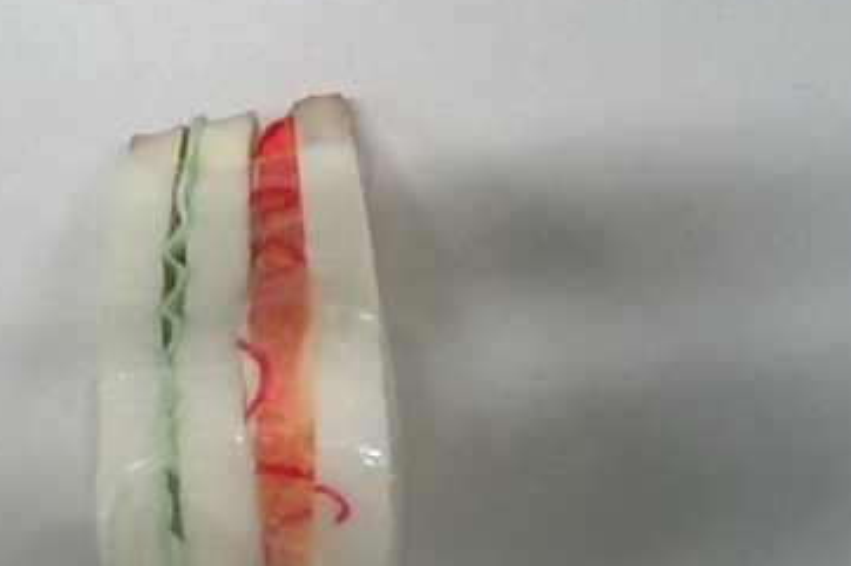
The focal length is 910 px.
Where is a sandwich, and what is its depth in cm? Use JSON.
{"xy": [255, 529], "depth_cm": 14.4}
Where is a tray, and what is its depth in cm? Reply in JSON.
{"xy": [697, 247], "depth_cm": 19.4}
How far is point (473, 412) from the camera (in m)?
0.21
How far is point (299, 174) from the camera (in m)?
0.17
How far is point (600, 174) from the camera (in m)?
0.19
